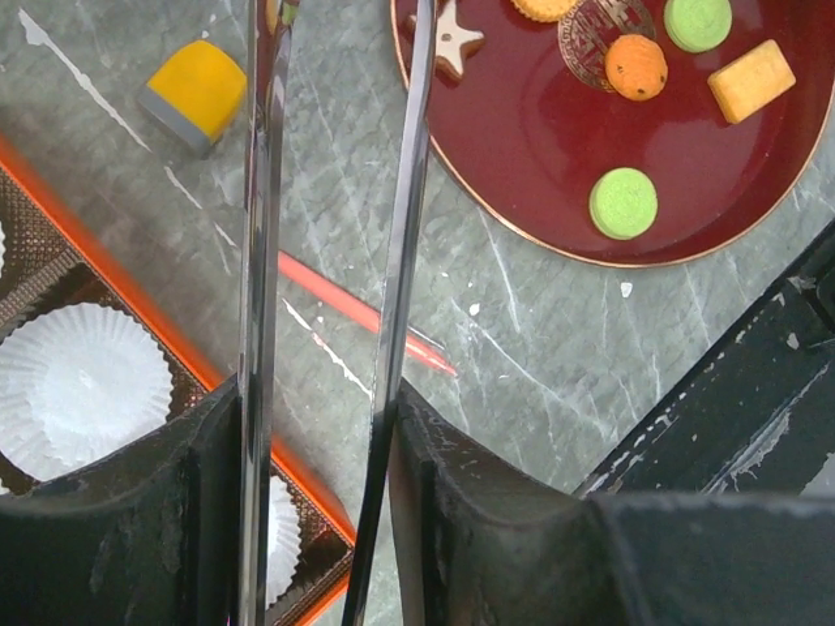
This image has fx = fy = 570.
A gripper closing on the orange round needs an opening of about 4.2cm.
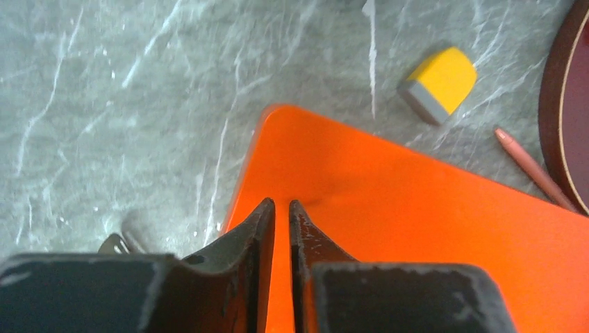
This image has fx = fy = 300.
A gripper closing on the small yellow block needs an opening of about 5.5cm.
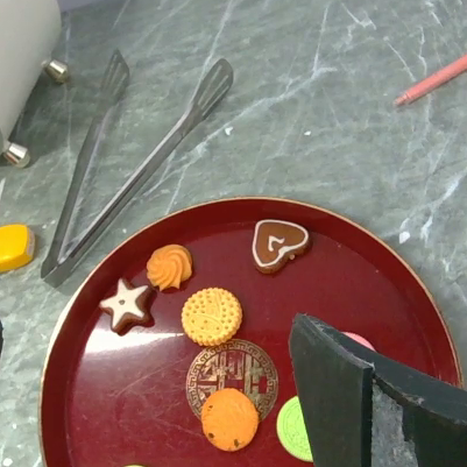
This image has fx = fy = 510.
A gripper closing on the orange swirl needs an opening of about 3.8cm.
